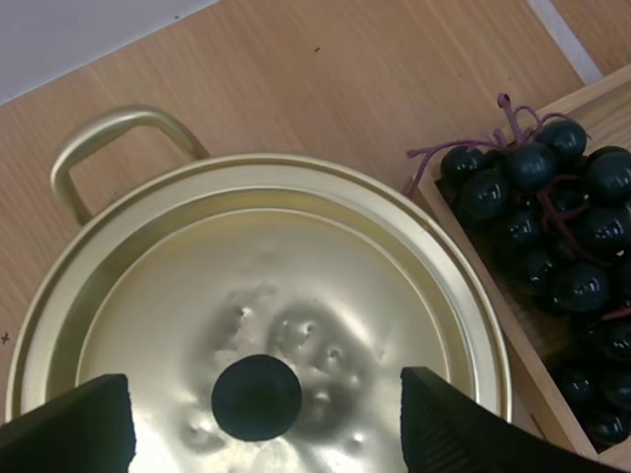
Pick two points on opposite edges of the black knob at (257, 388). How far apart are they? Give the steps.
True size ≈ 2.5 cm
Endpoints: (257, 355), (257, 441)
Size in the image = 441 − 355 = 86 px
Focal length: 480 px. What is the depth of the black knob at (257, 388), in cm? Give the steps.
Depth = focal length × true size / size in the image = 480 × 2.5 / 86 = 14.0 cm
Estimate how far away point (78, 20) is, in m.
0.26
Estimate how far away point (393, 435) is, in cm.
16.2
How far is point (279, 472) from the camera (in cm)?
15.7
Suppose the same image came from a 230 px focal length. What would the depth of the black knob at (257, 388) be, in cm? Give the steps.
Depth = focal length × true size / size in the image = 230 × 2.5 / 86 = 6.7 cm
